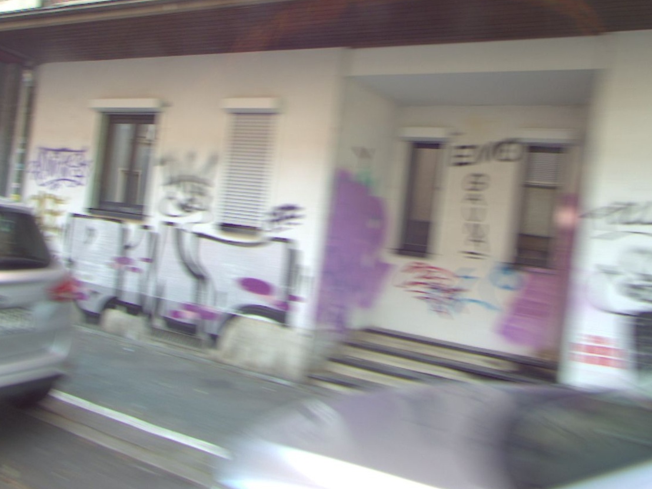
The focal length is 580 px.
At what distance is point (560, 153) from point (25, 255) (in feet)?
17.0

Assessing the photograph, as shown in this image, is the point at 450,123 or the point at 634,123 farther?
the point at 450,123

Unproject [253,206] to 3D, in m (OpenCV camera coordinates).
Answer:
(-0.80, -0.40, 6.40)

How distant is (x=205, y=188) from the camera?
6.78 meters

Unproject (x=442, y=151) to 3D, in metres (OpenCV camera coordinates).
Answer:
(1.37, -1.05, 6.84)

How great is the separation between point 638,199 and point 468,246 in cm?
206

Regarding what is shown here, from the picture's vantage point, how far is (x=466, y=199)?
658cm

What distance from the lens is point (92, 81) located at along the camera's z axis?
308 inches

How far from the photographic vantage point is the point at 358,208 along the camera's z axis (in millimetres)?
6478

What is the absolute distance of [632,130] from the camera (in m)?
4.78

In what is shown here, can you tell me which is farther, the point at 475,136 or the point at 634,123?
the point at 475,136

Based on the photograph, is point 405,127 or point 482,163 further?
point 405,127

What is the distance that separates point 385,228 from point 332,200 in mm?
1067

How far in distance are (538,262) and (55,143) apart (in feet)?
21.4

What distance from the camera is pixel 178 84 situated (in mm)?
7103

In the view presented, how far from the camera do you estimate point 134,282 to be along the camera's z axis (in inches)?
282

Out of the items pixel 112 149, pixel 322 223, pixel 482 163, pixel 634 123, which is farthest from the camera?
pixel 112 149

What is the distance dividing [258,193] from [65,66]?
152 inches

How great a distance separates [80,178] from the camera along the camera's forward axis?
25.6 feet

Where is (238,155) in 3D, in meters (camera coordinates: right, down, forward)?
(-0.99, -0.97, 6.57)

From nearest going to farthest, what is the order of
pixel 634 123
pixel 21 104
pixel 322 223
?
1. pixel 634 123
2. pixel 322 223
3. pixel 21 104

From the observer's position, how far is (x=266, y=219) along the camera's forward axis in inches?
249

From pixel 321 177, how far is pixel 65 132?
13.6 feet
